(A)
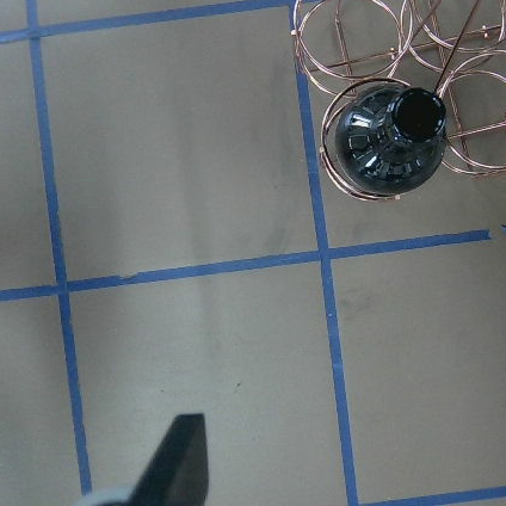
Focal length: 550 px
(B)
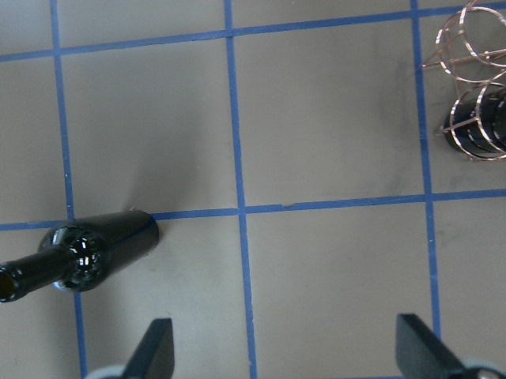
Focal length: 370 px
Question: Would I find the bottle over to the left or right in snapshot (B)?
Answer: Left

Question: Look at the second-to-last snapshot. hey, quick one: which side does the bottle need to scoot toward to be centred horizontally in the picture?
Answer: Left

